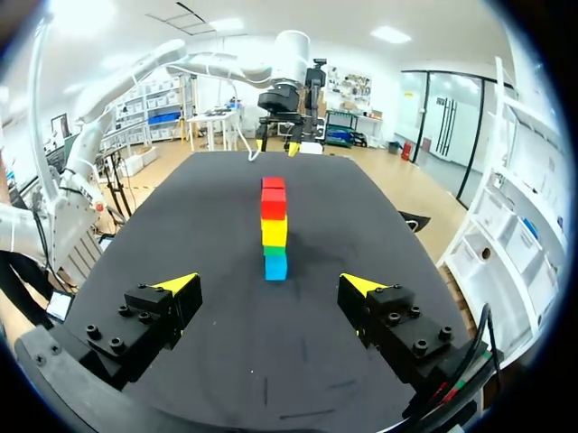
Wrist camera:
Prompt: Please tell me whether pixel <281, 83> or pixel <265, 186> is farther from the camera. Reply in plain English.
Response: I'd go with pixel <281, 83>.

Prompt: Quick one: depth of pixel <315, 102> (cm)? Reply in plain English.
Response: 222.4 cm from the camera.

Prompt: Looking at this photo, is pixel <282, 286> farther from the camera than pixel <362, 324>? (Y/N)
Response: Y

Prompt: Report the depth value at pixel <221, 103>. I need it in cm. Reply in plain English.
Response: About 363.7 cm from the camera.

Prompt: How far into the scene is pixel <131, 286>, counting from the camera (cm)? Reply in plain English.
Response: I'd say 22.1 cm.

